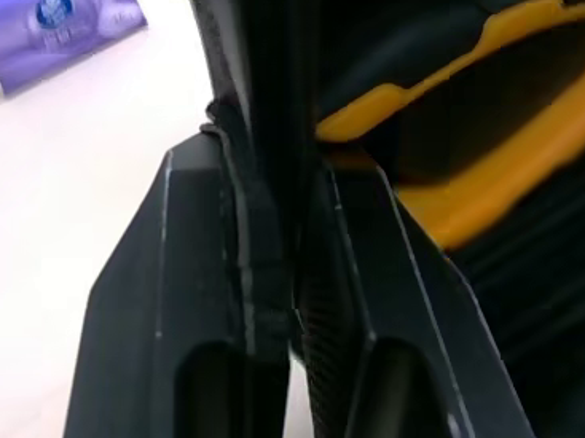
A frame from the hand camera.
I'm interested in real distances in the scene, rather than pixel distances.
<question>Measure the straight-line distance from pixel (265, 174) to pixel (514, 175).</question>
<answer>55 mm</answer>
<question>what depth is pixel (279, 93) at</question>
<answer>68 mm</answer>
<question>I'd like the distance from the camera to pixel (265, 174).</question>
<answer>74 mm</answer>
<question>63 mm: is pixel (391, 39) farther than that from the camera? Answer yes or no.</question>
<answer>Yes</answer>
